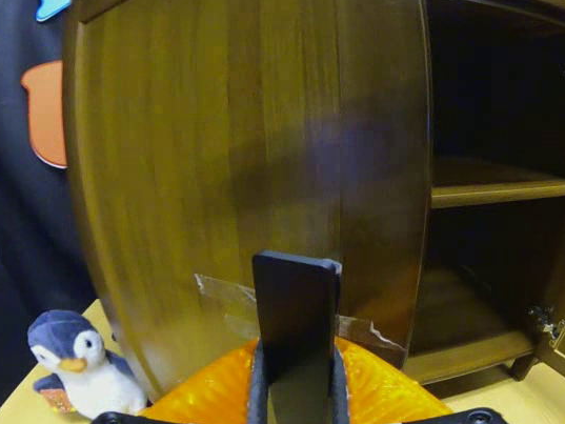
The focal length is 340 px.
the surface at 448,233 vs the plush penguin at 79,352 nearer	the plush penguin at 79,352
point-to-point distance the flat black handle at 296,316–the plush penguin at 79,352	34.2 cm
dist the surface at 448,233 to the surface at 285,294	58.3 cm
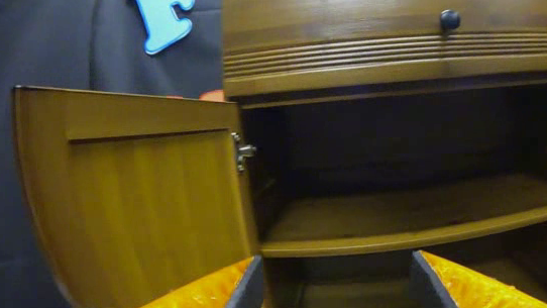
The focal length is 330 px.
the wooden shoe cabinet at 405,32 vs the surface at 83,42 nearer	the wooden shoe cabinet at 405,32
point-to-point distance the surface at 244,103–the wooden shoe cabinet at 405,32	20.5 cm
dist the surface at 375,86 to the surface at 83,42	81.5 cm
